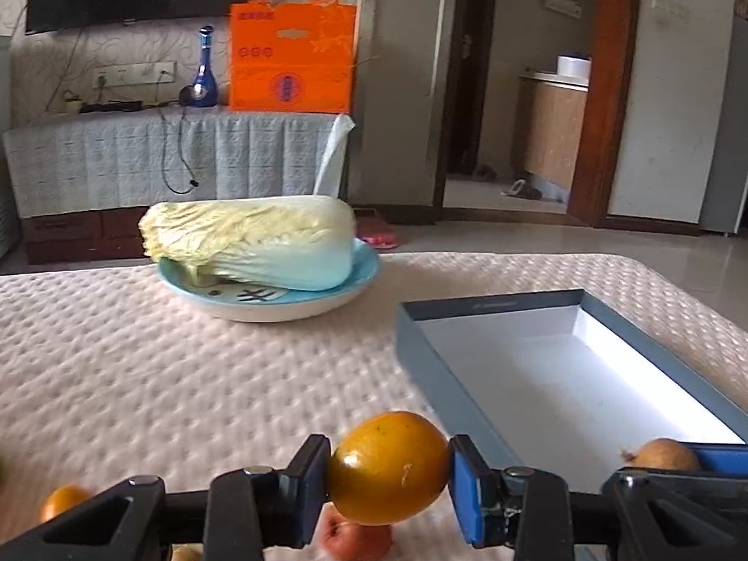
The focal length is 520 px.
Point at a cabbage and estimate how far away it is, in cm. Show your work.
Location: (284, 242)
Endpoints: (247, 199), (247, 282)
Size in the image = 282 − 199 = 83 px
True size ≈ 7.4 cm
Depth = focal length × true size / size in the image = 520 × 7.4 / 83 = 46.4 cm
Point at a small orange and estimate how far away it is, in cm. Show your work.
Location: (389, 468)
Endpoints: (335, 505), (442, 433)
Size in the image = √((442 − 335)² + (505 − 433)²) = 129 px
True size ≈ 3.7 cm
Depth = focal length × true size / size in the image = 520 × 3.7 / 129 = 14.9 cm
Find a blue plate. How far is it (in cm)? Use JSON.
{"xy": [245, 308], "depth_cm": 38.7}
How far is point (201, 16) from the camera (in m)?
1.656
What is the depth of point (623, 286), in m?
0.573
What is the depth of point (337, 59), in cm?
154.5
